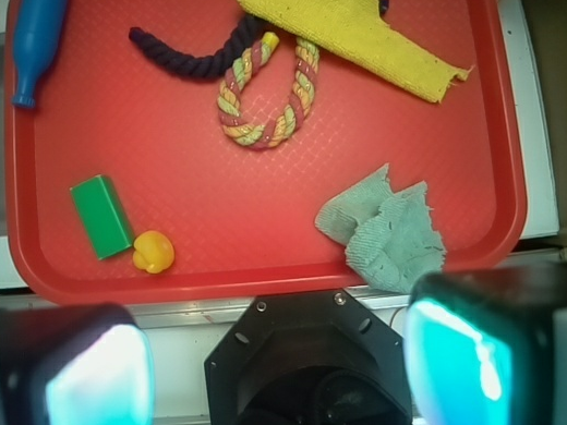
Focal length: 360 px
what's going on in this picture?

a gripper with glowing fingertips is over a red tray with a few small colourful items and some cloth scattered on it.

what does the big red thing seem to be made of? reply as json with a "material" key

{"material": "plastic"}

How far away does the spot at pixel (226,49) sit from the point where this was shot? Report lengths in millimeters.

276 millimeters.

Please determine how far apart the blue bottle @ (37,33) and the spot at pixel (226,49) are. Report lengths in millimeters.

151 millimeters.

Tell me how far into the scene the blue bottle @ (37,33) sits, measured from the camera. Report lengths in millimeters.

263 millimeters.

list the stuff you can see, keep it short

red tray, blue bottle, ropes, yellow cloth, green block, rubber duck, grey-green cloth, gripper

